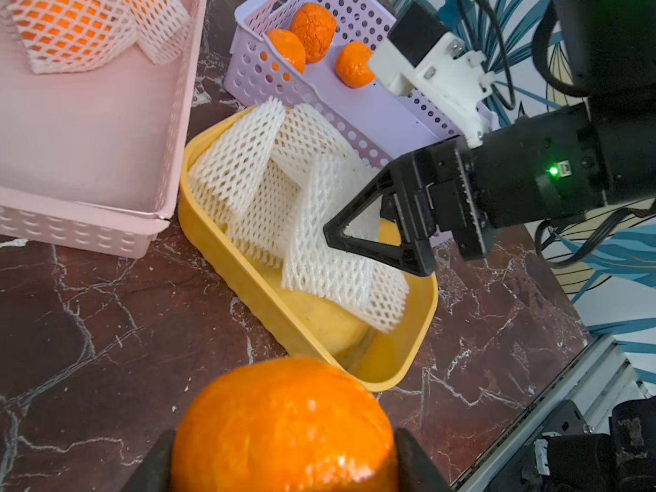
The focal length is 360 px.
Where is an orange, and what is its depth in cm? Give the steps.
Position in the image: (283, 456)
Edges: (172, 459), (396, 459)
Span in the image = 396 - 172 = 224 px
Actual span: about 4.8 cm
Depth = focal length * actual span / span in the image = 360 * 4.8 / 224 = 7.7 cm
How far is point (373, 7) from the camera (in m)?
0.511
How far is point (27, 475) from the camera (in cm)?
21.2
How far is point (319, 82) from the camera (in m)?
0.505
